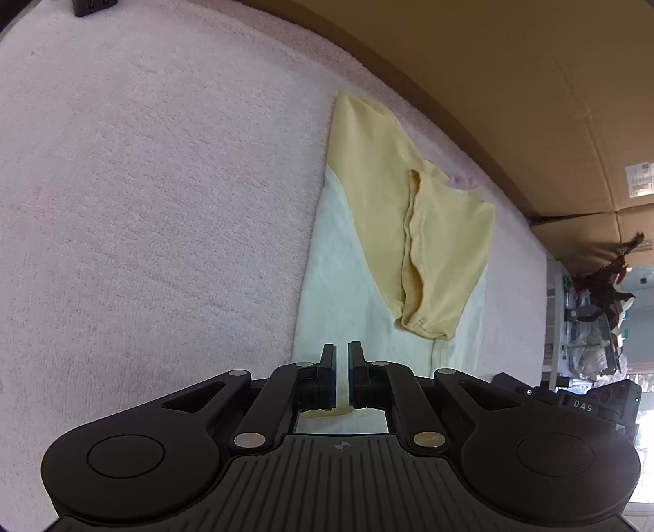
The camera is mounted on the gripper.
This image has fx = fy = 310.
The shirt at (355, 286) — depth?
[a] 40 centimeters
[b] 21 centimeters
b

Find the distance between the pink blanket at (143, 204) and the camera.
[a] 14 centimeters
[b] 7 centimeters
a

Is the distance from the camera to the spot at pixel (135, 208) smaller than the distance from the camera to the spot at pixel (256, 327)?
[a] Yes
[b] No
a

